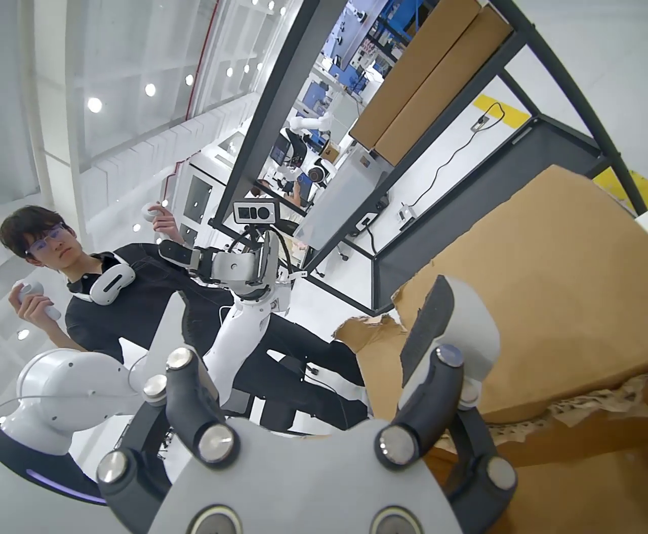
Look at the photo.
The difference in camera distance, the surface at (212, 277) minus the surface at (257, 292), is -7.3cm.
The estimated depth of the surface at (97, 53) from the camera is 282.7cm.
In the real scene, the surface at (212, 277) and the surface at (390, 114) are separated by 45.4cm, point to point.
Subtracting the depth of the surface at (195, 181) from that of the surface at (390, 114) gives -383.1cm.
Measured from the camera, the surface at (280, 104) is 56.3cm away.
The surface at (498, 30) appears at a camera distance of 36.2cm.
